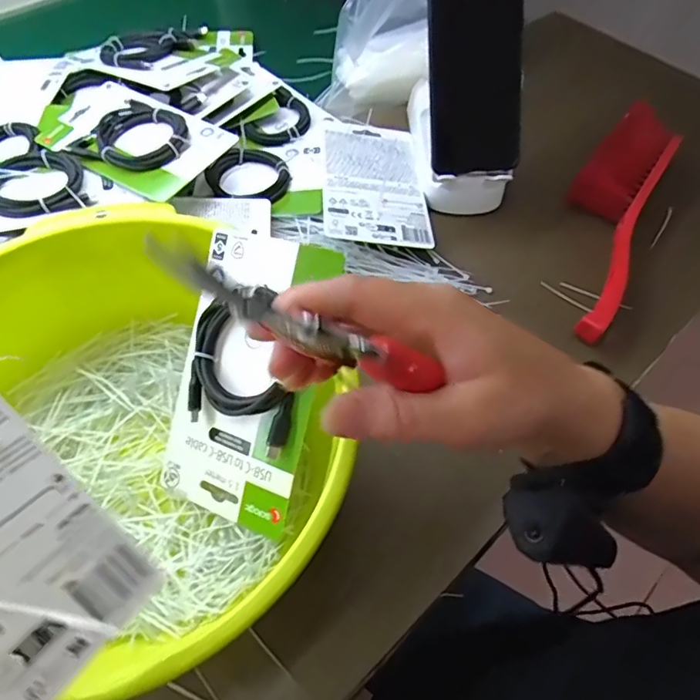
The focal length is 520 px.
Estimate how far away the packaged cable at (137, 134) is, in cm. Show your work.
Edges: (50, 105), (201, 172)
True span ≈ 15.5 cm
Apparent span = √((201 − 50)² + (172 − 105)²) = 165 px
Depth = focal length × true span ÷ apparent span = 520 × 15.5 ÷ 165 = 48.8 cm
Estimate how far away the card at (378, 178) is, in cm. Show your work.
Edges: (378, 128), (378, 244)
True span ≈ 11.3 cm
Apparent span = 244 − 128 = 116 px
Depth = focal length × true span ÷ apparent span = 520 × 11.3 ÷ 116 = 50.7 cm
